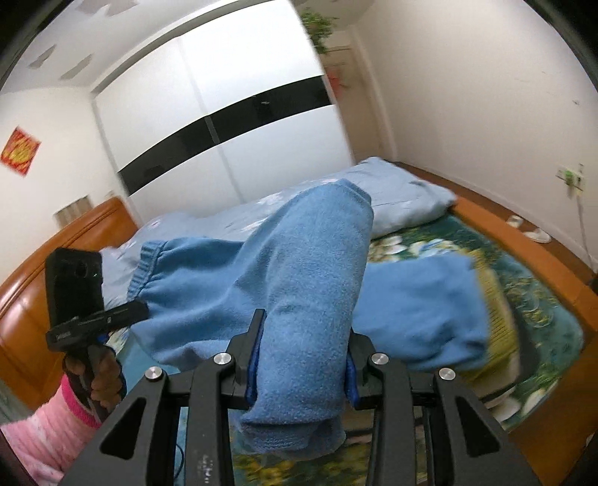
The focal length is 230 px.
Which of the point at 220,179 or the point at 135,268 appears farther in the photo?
the point at 220,179

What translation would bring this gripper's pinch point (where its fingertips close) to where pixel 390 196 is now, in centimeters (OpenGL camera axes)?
(36.5, 27.9, -71.2)

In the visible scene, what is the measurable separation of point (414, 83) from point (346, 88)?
46.60 inches

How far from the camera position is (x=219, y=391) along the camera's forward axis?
61 millimetres

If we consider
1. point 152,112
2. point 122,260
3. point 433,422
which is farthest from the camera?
point 152,112

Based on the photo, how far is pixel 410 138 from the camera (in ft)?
8.19

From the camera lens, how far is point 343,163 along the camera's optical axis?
188.4 centimetres

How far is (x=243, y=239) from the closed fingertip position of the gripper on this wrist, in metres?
0.91

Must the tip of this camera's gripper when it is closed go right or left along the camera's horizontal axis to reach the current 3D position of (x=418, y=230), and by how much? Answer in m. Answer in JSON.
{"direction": "right", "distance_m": 0.419}

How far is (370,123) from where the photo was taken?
2945 mm

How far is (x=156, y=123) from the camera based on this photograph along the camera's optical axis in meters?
1.46

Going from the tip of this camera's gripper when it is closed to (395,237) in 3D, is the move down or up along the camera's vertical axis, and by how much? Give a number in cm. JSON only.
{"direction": "up", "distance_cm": 10.4}

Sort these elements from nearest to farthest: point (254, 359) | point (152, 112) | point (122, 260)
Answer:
point (254, 359) → point (122, 260) → point (152, 112)

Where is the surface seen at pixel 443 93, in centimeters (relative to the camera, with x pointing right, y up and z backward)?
(140.3, 157.7, -144.2)

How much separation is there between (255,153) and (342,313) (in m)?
1.93

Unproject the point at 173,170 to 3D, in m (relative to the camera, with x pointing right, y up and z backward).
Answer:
(-1.093, 0.761, -1.699)

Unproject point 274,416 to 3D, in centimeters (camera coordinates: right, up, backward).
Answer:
(-0.8, -5.4, -6.4)

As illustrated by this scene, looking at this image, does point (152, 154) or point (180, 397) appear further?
point (152, 154)

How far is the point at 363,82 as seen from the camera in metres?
2.58

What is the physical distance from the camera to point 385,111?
269.7cm

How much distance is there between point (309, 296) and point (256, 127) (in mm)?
1923

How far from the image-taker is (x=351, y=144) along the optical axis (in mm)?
3084

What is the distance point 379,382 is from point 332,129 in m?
2.02

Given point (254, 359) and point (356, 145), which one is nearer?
point (254, 359)

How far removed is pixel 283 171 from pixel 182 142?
36.82 inches

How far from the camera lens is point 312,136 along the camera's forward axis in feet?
5.70

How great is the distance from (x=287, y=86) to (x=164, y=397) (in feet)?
6.68
